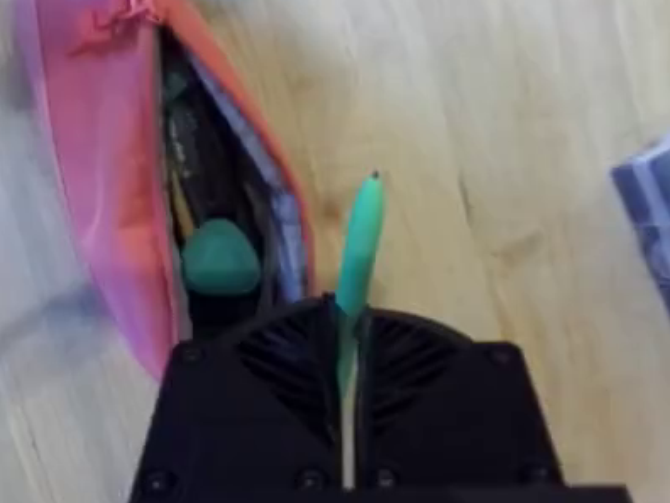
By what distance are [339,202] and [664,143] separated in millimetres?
214

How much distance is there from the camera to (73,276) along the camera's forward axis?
33.0cm

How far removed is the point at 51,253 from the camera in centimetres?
32.7

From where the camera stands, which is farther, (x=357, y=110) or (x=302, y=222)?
(x=357, y=110)

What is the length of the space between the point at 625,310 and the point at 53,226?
0.360 meters

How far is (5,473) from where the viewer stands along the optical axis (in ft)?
1.058

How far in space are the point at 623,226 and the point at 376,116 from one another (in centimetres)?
18.7

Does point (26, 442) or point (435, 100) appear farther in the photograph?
point (435, 100)

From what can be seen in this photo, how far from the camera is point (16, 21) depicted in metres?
0.322

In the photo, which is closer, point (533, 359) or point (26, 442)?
point (26, 442)

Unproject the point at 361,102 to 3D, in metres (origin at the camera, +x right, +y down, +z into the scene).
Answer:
(0.016, -0.089, 0.369)

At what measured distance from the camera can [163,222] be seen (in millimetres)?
267

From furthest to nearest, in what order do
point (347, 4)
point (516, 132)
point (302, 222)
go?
point (516, 132)
point (347, 4)
point (302, 222)

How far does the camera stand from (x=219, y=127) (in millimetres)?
320

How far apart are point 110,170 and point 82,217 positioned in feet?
0.125

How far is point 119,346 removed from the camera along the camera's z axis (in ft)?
1.102

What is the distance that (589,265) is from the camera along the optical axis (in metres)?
0.409

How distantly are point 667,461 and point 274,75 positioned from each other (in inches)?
14.53

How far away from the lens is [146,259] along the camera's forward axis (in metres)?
0.264

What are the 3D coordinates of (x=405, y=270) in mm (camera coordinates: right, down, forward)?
(43, 11, 377)

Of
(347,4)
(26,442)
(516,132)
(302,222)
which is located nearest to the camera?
(302,222)

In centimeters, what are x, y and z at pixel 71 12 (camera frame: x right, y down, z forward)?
(-11.7, -10.6, 27.7)

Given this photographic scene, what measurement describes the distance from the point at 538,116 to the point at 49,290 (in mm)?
310
